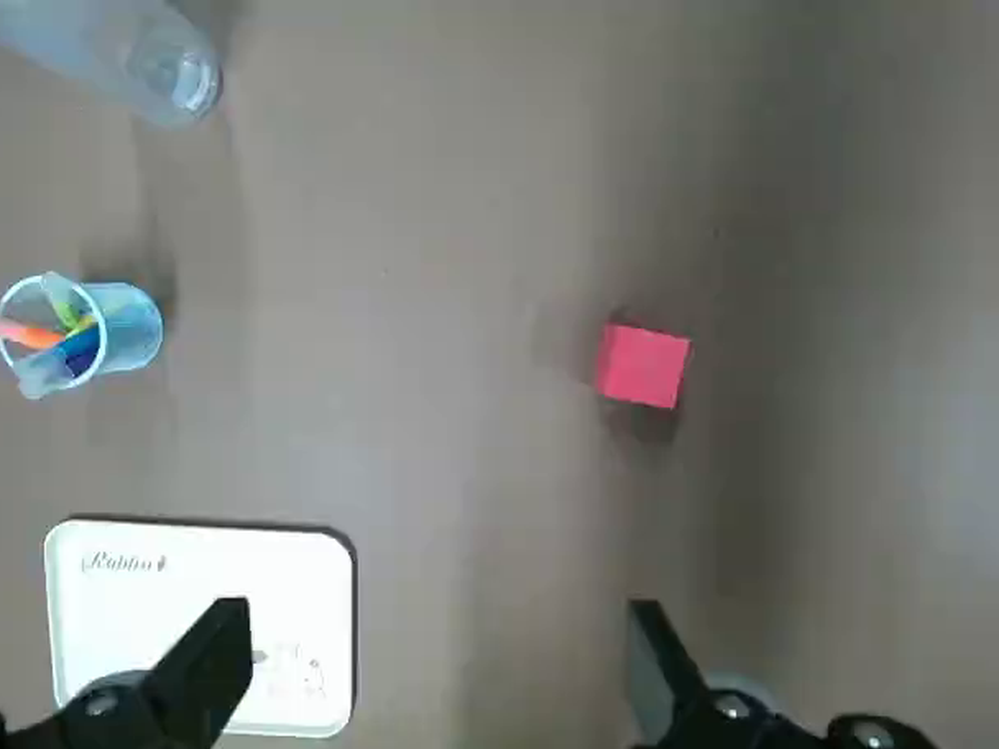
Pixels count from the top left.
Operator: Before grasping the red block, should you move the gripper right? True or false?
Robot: true
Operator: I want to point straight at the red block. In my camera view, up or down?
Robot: up
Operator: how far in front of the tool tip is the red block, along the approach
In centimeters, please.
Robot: approximately 38.5 centimeters
